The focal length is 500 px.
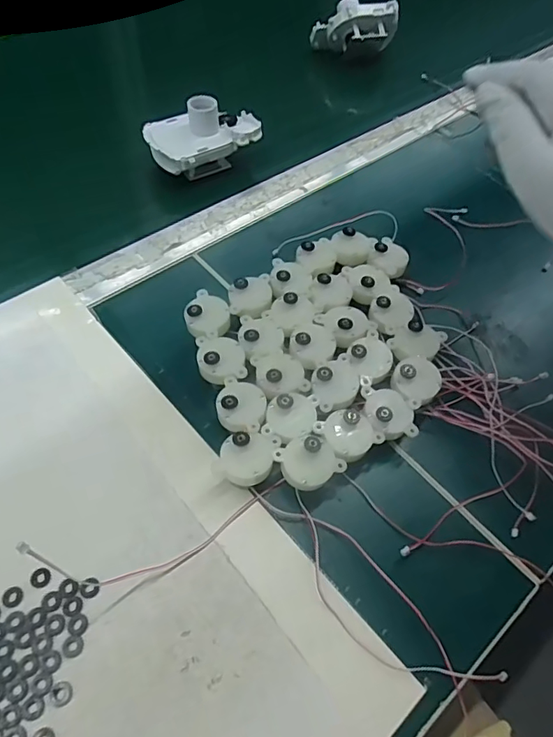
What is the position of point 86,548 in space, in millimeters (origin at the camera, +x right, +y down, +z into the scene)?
(-111, 105, 292)

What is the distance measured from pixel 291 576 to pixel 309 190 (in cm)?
35.2

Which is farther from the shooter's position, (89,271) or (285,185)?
(285,185)

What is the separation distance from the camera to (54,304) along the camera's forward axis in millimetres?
387

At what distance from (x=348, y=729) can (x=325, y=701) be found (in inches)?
0.65

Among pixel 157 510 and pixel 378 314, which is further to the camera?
pixel 378 314

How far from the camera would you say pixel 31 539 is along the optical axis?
295mm

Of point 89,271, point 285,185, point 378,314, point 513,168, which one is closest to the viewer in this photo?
point 513,168

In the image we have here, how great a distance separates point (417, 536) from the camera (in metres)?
0.299

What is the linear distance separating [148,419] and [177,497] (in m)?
0.060

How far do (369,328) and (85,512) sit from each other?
0.223 metres

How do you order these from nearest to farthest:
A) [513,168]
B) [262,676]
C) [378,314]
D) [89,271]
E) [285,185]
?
[262,676] → [513,168] → [378,314] → [89,271] → [285,185]

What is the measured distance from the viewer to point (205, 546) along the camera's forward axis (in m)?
0.295

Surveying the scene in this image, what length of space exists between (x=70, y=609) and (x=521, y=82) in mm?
384

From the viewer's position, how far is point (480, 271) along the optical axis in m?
0.434

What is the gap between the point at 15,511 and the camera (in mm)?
306

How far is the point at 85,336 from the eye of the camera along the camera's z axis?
374 millimetres

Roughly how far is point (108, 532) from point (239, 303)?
177 mm

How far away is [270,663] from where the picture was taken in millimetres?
261

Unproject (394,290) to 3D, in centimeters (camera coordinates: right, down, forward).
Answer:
(8.9, -5.9, 38.0)

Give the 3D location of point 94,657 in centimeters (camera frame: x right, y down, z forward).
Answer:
(-9.5, 15.1, 25.9)

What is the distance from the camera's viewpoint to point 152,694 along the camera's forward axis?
0.251m

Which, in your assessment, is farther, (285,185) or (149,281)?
(285,185)
